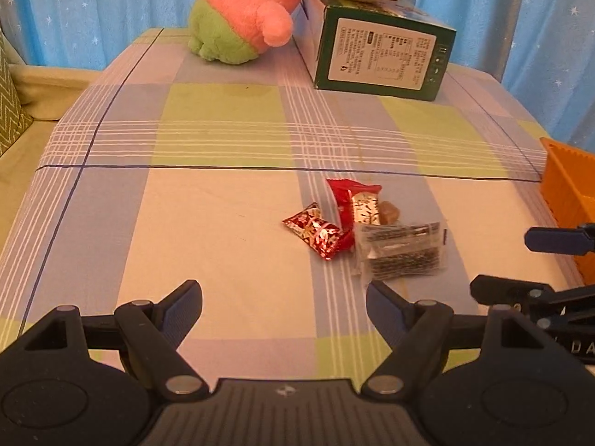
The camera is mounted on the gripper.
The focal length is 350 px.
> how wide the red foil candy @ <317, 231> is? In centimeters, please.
roughly 2.5 centimeters
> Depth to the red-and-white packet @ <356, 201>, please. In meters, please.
roughly 0.282 meters
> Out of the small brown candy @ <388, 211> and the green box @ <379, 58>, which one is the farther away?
the green box
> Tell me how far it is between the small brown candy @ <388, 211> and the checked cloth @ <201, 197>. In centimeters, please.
roughly 17.3 centimeters
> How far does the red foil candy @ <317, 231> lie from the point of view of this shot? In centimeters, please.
roughly 28.2 centimeters
